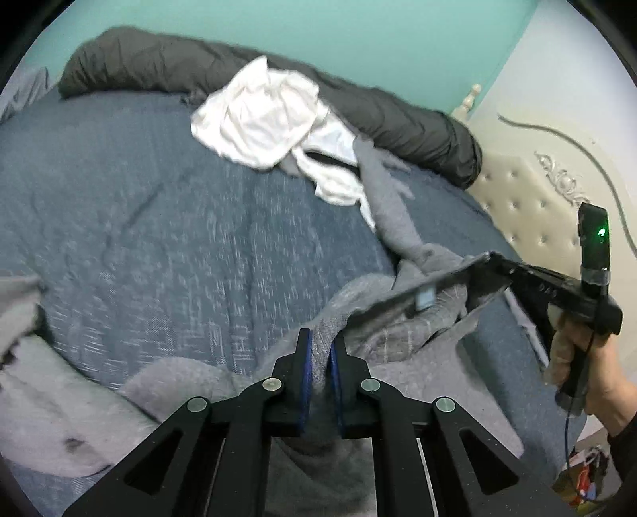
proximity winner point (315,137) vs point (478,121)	Point (315,137)
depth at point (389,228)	40.3cm
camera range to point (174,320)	18.8cm
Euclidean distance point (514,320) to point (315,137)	63.6cm
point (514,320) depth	45.9cm
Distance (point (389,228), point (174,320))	34.7cm
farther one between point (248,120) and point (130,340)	Point (248,120)
